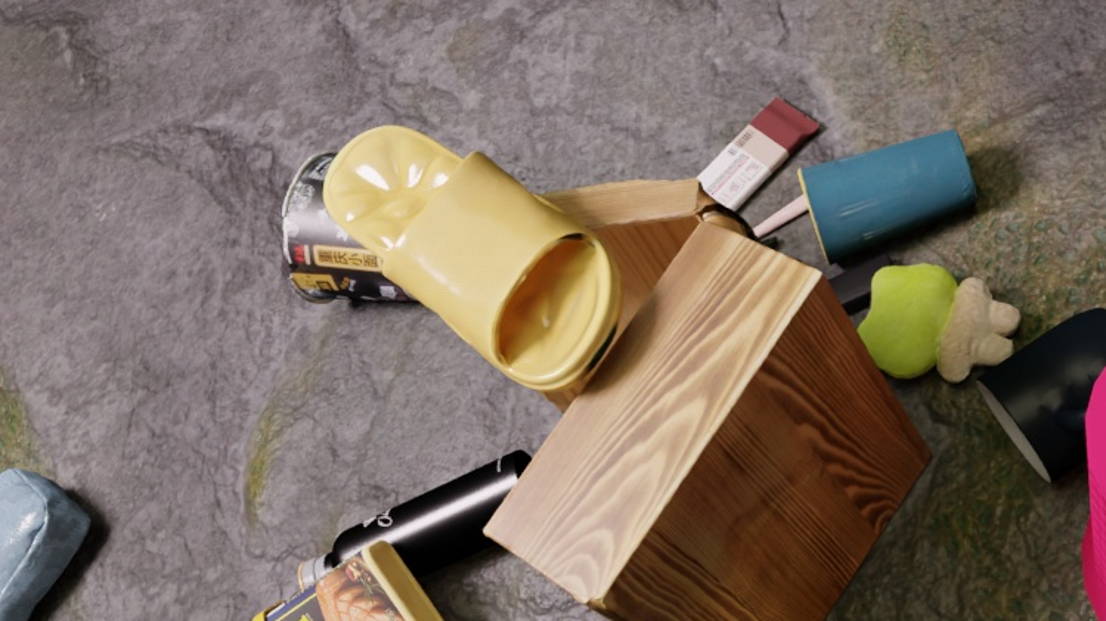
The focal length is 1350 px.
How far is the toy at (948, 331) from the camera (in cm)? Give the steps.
Edges: (858, 326), (1019, 325)
Actual span across the line of sight ≈ 11.7 cm
Span in pixels = sqrt((1019 - 858)^2 + (326 - 325)^2) = 161 px
Distance = focal length * actual span / span in pixels = 1350 * 11.7 / 161 = 98.1 cm
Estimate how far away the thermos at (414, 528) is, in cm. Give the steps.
Edges: (296, 571), (529, 462)
Actual span across the line of sight ≈ 20.7 cm
Span in pixels = sqrt((529 - 296)^2 + (571 - 462)^2) = 257 px
Distance = focal length * actual span / span in pixels = 1350 * 20.7 / 257 = 108.7 cm
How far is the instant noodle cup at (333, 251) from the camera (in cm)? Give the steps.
Edges: (317, 154), (394, 302)
Actual span across the line of sight ≈ 14.9 cm
Span in pixels = sqrt((394 - 317)^2 + (302 - 154)^2) = 167 px
Distance = focal length * actual span / span in pixels = 1350 * 14.9 / 167 = 120.4 cm
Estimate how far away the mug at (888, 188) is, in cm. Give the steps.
Edges: (810, 216), (971, 169)
Actual span across the line of sight ≈ 12.8 cm
Span in pixels = sqrt((971 - 810)^2 + (216 - 169)^2) = 168 px
Distance = focal length * actual span / span in pixels = 1350 * 12.8 / 168 = 102.9 cm
